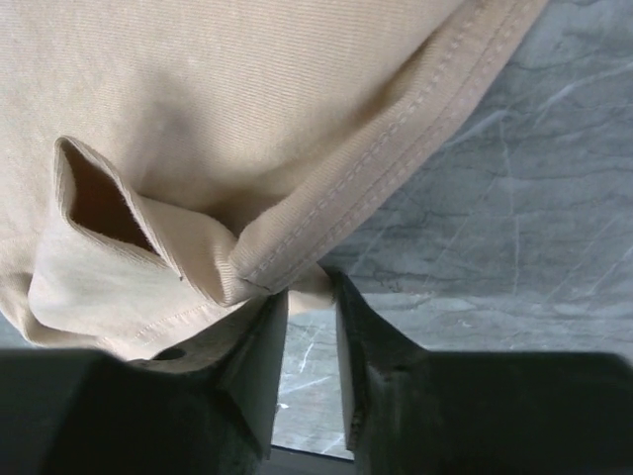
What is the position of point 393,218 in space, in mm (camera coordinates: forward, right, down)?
(124, 22, -6)

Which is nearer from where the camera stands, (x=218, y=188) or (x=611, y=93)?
(x=611, y=93)

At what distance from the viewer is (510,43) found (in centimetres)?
7.9

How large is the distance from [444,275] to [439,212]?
2.8 cm

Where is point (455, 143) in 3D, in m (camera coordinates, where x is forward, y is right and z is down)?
(0.104, 0.035, -0.024)

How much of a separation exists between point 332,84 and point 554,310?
112mm

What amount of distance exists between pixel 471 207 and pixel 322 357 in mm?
110

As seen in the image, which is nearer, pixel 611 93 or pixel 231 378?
pixel 231 378

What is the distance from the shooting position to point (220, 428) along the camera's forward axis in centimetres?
6.2

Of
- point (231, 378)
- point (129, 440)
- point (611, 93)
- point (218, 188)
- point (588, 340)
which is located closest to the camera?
point (129, 440)

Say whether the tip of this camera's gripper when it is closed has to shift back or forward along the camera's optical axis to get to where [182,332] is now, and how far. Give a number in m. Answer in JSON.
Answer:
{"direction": "forward", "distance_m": 0.023}

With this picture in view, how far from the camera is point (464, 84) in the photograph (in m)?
0.08

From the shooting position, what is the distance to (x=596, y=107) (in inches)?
3.56

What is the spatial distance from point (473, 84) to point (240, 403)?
0.262ft

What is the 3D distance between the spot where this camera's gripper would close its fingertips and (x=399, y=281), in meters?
0.03

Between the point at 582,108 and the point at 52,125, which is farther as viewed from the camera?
the point at 52,125

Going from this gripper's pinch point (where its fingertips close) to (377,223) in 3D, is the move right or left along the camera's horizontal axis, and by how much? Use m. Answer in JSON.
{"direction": "right", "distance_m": 0.022}

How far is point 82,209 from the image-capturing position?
10.1cm

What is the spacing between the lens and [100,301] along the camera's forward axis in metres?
0.15

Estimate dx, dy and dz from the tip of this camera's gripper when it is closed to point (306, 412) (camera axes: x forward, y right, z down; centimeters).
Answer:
(8.8, -0.6, 8.9)

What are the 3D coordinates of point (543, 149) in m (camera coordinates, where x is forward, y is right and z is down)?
(0.100, 0.057, -0.022)

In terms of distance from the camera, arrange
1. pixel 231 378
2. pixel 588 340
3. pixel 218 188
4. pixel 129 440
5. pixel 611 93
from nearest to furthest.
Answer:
1. pixel 129 440
2. pixel 231 378
3. pixel 611 93
4. pixel 218 188
5. pixel 588 340

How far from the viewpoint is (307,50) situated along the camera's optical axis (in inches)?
3.32

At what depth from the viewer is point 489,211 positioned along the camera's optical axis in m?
0.12

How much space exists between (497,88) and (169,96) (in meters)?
0.08

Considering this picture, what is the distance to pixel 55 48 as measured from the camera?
101mm
